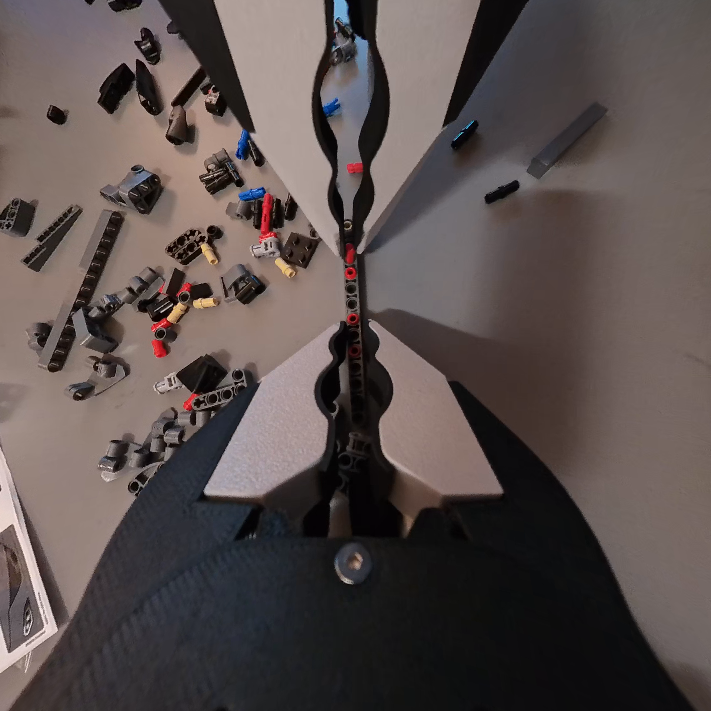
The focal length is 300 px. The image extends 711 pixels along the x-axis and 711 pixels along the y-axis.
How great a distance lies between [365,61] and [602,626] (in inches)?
10.17

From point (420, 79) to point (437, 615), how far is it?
4.72 inches

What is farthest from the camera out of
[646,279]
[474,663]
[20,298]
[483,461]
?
[20,298]

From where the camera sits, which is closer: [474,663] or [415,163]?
[474,663]

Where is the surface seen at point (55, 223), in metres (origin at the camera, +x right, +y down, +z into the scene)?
(-0.192, -0.084, 0.191)

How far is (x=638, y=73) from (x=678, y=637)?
25.6 centimetres

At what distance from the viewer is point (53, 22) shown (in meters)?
0.23

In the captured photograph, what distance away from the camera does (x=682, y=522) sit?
0.12 metres

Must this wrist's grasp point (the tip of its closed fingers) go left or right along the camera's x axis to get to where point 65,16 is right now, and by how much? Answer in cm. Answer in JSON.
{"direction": "left", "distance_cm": 22.0}

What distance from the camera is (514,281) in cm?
14.6

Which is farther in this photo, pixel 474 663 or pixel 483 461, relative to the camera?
pixel 483 461

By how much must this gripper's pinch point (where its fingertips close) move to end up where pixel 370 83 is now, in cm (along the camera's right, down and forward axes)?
(0.8, -14.5, 2.4)

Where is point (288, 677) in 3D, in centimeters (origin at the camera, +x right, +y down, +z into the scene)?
(-0.9, 4.1, 3.8)

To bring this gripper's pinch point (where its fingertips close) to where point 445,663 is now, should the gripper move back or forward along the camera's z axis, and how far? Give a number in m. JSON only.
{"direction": "back", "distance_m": 0.112}

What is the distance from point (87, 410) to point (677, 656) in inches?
11.59

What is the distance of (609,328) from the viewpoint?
13.6 cm

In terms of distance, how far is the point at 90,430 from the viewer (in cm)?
16.8

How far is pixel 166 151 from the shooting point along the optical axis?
0.19 m

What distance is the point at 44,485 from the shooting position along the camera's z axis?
0.17 m

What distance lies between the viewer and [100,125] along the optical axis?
0.20 meters

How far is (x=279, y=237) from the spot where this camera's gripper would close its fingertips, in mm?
70

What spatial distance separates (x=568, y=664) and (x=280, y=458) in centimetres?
5.8

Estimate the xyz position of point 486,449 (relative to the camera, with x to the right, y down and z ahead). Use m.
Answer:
(0.032, 0.023, 0.073)

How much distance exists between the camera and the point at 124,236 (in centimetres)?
18.6

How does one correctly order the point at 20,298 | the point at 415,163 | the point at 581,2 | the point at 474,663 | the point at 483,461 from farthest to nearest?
the point at 20,298 → the point at 581,2 → the point at 415,163 → the point at 483,461 → the point at 474,663

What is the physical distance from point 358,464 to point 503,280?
0.11m

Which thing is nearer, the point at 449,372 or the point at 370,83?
the point at 449,372
